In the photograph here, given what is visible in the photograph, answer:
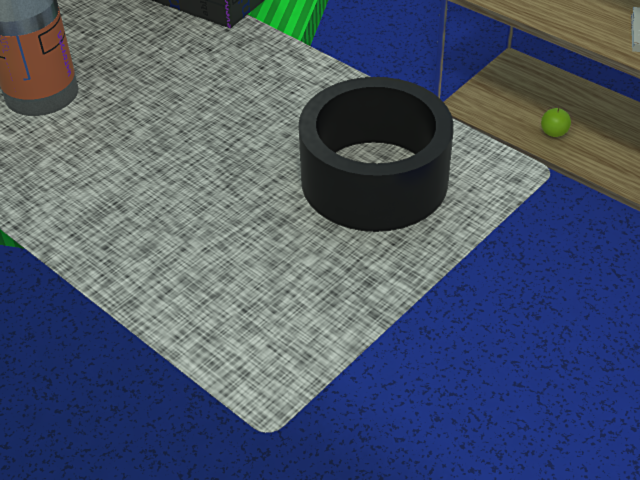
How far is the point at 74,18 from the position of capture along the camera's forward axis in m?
0.80

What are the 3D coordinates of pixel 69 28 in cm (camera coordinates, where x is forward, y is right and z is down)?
(78.6, -20.1, -17.0)

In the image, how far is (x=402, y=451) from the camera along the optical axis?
1.59m

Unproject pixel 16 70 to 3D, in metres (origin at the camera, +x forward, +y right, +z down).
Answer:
(0.680, -0.211, -0.118)

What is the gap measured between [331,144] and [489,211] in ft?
0.38

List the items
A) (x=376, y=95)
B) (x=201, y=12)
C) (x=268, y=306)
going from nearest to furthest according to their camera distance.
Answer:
1. (x=268, y=306)
2. (x=376, y=95)
3. (x=201, y=12)

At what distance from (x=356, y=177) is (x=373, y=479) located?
105.5cm

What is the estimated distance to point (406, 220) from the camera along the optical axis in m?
0.62

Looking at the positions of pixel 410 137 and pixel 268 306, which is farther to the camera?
pixel 410 137

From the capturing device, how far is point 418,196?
60.7 cm

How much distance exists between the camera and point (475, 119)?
2.15 metres

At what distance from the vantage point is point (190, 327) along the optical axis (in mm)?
568

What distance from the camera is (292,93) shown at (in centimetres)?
72.0

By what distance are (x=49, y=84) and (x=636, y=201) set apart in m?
1.51

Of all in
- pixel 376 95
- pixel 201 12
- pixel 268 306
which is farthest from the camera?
pixel 201 12

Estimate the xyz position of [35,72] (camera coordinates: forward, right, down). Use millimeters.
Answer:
(683, -198, -117)

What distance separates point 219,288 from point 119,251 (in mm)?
72

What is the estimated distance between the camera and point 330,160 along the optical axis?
0.59 meters

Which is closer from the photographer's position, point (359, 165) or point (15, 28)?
point (359, 165)

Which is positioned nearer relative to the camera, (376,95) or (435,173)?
(435,173)

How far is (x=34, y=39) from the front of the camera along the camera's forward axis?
26.21 inches

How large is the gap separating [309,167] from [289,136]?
8.0cm

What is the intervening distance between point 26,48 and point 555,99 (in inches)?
66.87
